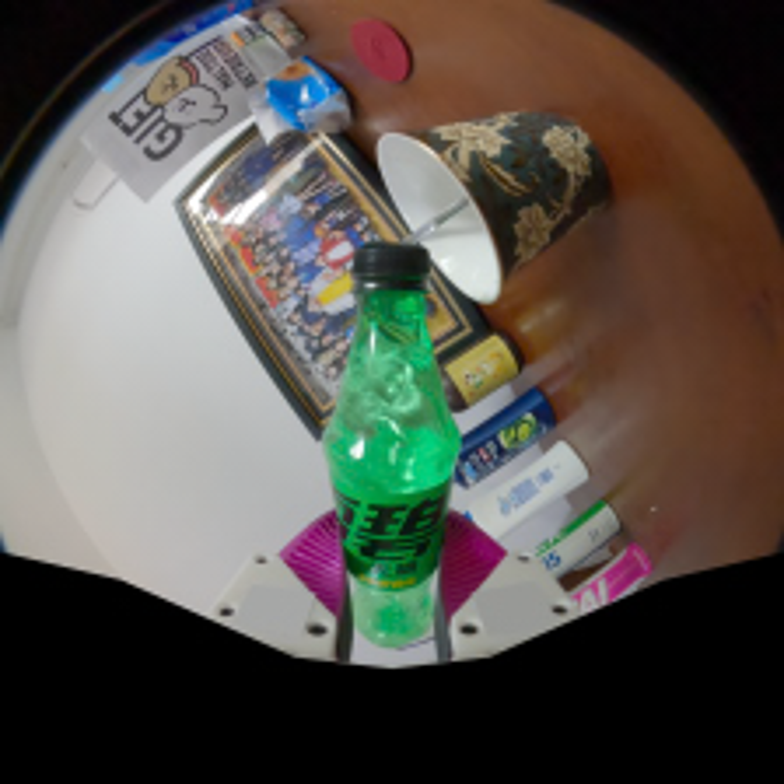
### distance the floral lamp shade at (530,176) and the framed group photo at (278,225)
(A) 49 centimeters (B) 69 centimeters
A

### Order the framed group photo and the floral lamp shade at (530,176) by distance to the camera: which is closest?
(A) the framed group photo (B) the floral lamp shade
B

